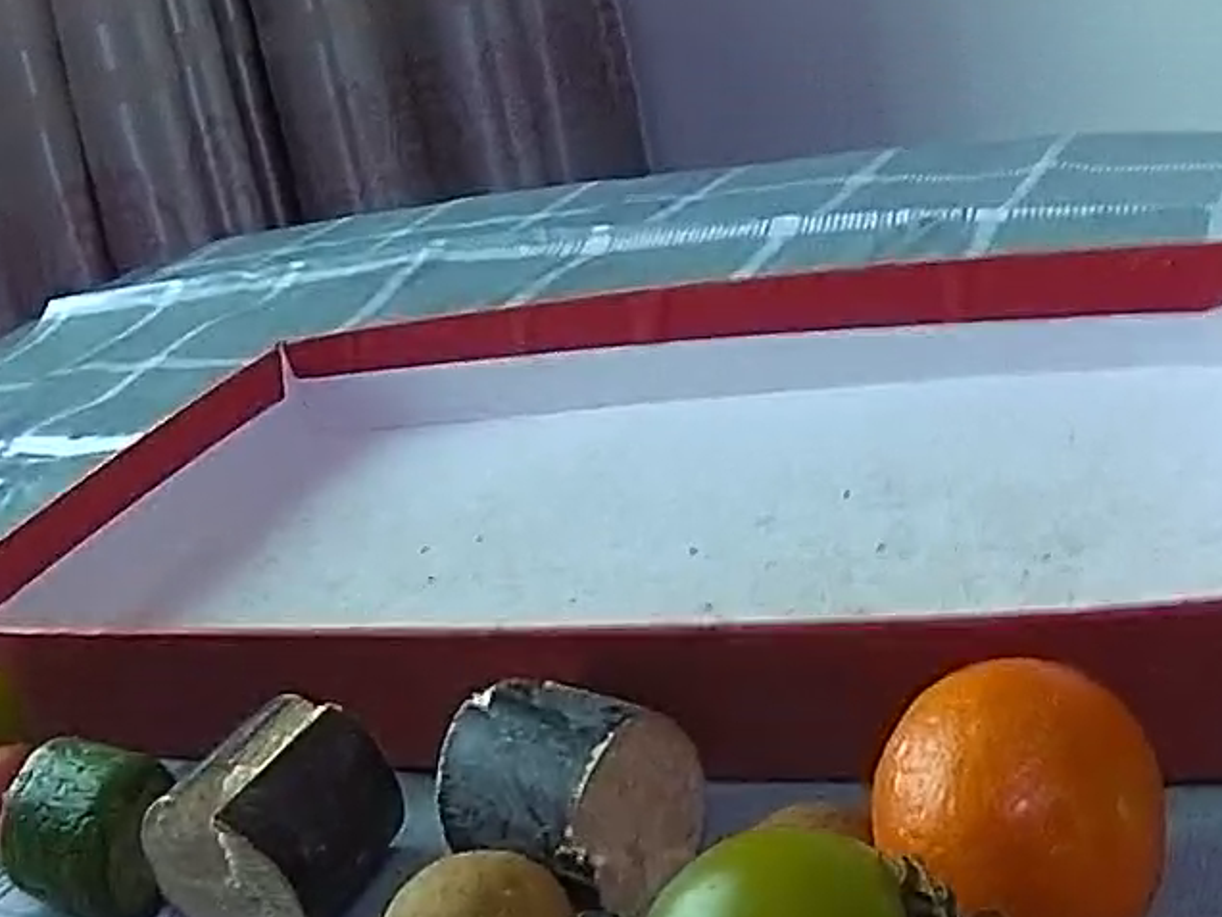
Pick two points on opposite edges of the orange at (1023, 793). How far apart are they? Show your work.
Actual size ~ 4.1 cm
Edge pixels: (911, 704), (1153, 897)
Apparent size = sqrt((1153 - 911)**2 + (897 - 704)**2) = 310 px
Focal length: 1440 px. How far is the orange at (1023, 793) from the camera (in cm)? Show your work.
Depth = focal length * actual size / apparent size = 1440 * 4.1 / 310 = 19.0 cm
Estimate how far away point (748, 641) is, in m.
0.228
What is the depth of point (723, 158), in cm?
144.6
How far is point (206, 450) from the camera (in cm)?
41.1
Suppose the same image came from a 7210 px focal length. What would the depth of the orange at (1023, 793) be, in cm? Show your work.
Depth = focal length * actual size / apparent size = 7210 * 4.1 / 310 = 95.4 cm
